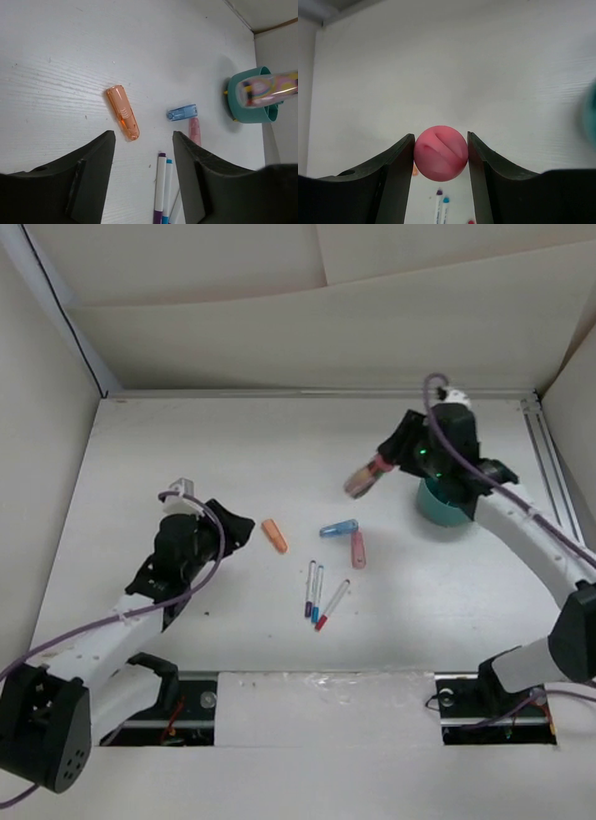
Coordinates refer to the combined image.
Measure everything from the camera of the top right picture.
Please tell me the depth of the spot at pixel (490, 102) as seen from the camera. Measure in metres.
Somewhere near 0.335 metres.
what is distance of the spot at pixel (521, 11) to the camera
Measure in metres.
Looks like 0.318 metres.
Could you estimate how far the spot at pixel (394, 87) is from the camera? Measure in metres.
It's roughly 0.454 metres from the lens.
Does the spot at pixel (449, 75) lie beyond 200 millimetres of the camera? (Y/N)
Y.
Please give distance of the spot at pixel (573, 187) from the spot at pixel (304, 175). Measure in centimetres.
Looks like 84.4 centimetres.
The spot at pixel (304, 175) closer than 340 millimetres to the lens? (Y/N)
N.
